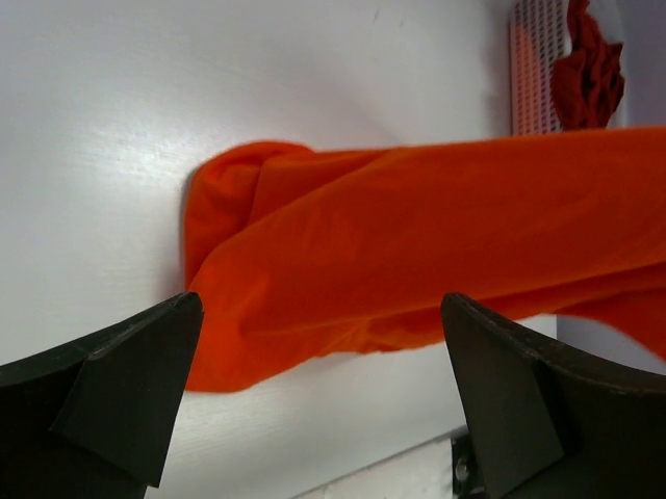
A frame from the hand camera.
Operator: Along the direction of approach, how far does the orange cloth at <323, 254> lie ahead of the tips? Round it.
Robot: Approx. 8cm.
